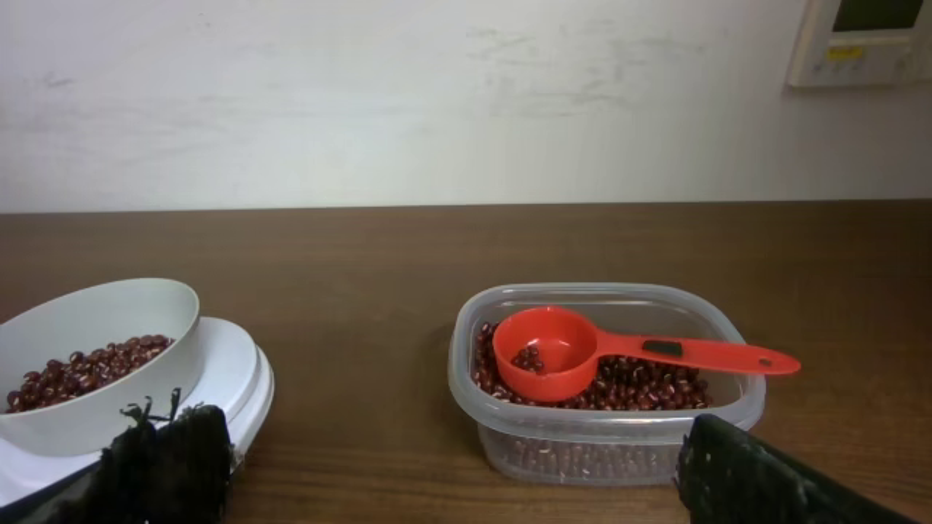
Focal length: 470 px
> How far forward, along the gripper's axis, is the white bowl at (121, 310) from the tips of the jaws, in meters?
Roughly 0.207 m ahead of the tips.
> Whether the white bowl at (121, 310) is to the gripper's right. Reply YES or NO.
NO
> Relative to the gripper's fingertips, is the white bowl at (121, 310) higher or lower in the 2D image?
The white bowl at (121, 310) is higher in the 2D image.
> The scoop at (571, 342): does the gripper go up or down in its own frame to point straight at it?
In gripper coordinates, the vertical direction toward the scoop at (571, 342) is down.
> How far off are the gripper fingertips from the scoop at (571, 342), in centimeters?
Roughly 20.1 cm.
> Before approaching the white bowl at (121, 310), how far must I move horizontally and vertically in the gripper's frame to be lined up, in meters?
Move 0.237 m to the left and 0.095 m down.
